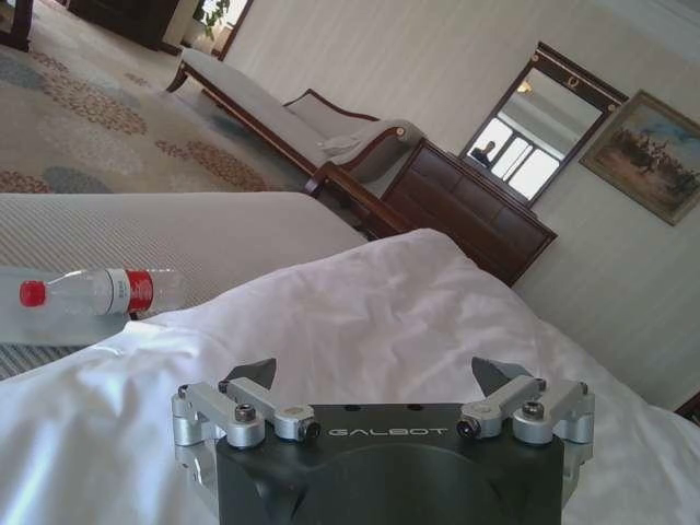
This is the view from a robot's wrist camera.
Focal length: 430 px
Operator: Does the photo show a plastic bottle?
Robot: Yes.
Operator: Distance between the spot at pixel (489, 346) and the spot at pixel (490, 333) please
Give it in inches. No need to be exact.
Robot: 3
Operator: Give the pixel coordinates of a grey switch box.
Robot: Not visible.
